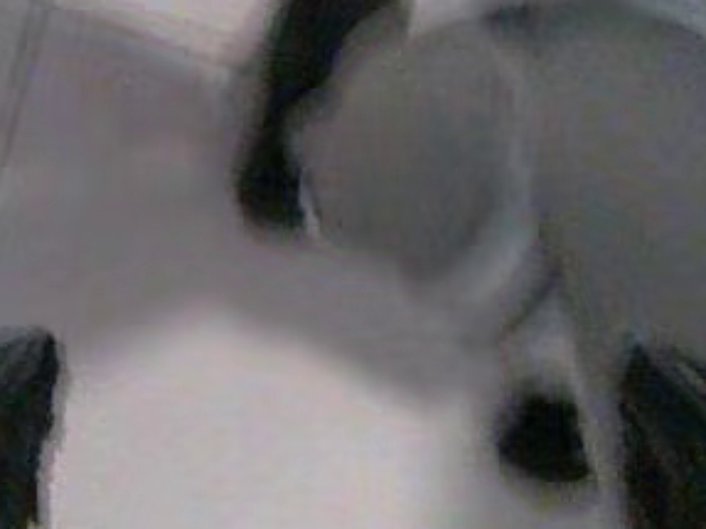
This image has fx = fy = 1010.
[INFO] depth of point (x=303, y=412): 24.6 in.
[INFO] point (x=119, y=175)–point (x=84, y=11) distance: 3.8 in.
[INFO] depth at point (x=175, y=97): 22.2 in.
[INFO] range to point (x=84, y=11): 21.2 in.
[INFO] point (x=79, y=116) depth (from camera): 21.8 in.
